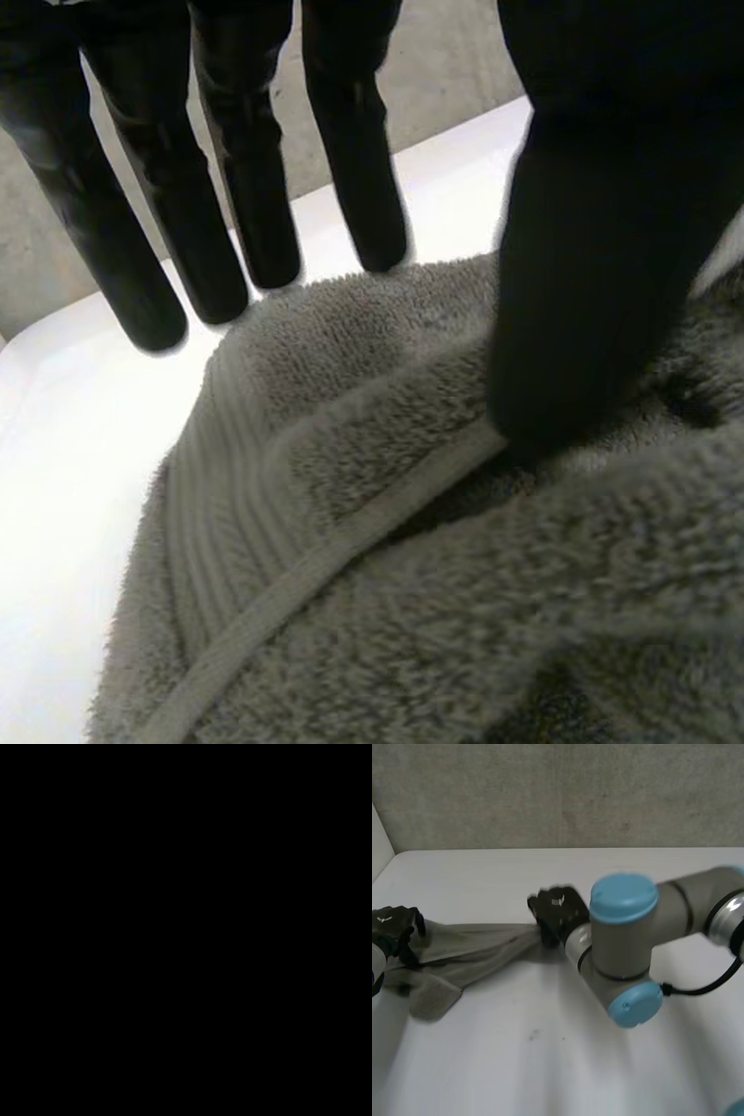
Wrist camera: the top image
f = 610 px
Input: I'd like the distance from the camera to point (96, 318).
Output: 525 millimetres
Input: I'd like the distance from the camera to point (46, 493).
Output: 292 millimetres
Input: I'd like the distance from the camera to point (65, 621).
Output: 211 millimetres
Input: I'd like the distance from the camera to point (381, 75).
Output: 608 millimetres
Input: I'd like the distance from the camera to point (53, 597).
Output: 224 millimetres
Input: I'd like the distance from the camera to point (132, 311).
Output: 126 millimetres
